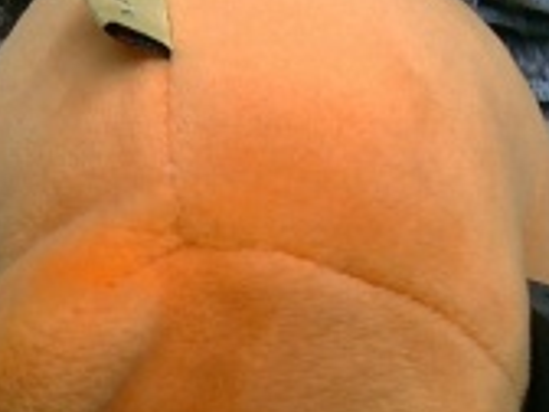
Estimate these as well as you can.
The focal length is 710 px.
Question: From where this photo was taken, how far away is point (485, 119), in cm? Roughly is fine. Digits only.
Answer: 8

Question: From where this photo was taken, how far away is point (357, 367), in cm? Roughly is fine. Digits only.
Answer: 6

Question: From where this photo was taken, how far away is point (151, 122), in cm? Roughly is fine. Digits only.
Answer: 6

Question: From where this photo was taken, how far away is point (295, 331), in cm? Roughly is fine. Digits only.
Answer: 6

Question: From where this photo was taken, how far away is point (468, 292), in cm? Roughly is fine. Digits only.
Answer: 7

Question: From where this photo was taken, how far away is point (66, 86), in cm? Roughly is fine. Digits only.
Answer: 7

